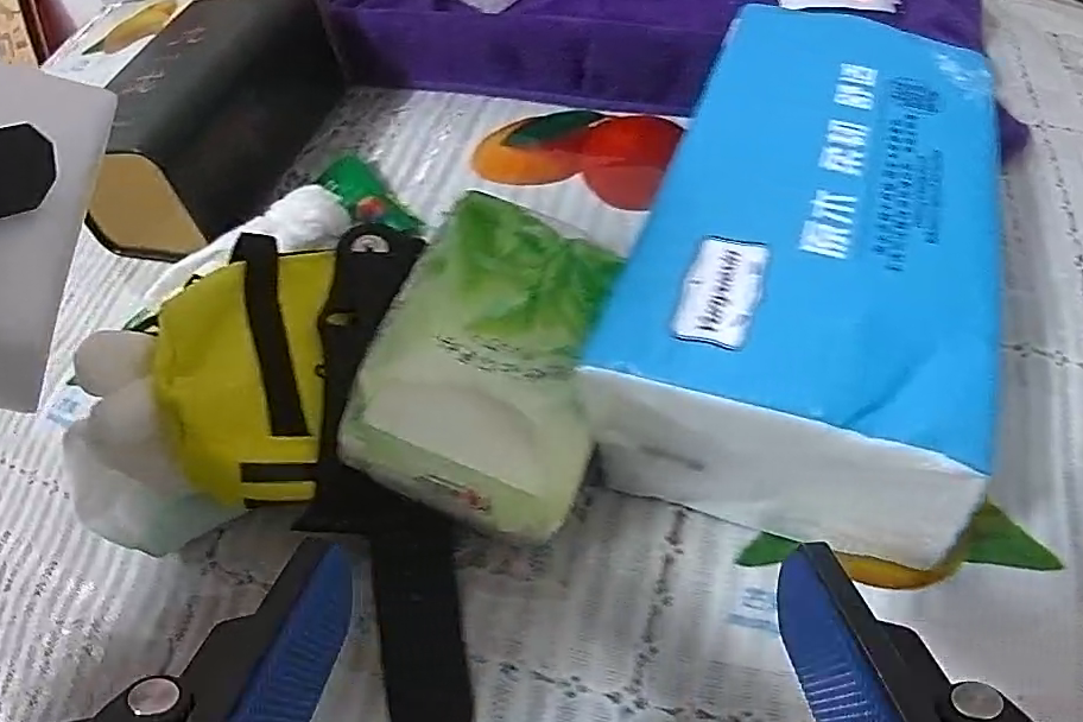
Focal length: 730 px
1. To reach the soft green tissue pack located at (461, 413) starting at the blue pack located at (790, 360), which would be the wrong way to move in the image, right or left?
Right
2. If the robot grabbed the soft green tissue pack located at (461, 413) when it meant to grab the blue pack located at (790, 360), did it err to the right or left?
Left
